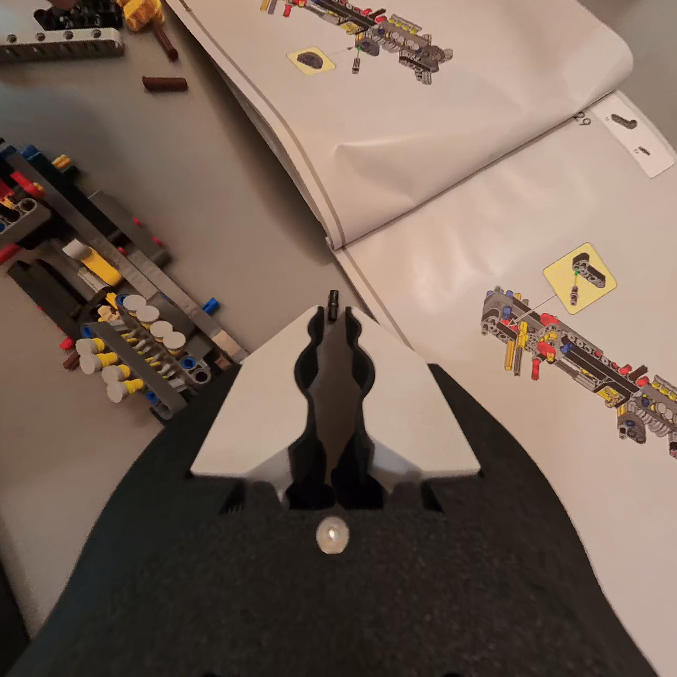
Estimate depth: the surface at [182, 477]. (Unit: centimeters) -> 6.2
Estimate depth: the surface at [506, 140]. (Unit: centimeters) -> 15.0
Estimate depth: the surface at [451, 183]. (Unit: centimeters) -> 15.3
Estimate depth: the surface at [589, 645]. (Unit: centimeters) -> 3.8
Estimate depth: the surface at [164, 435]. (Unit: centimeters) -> 7.1
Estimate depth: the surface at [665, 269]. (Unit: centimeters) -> 15.3
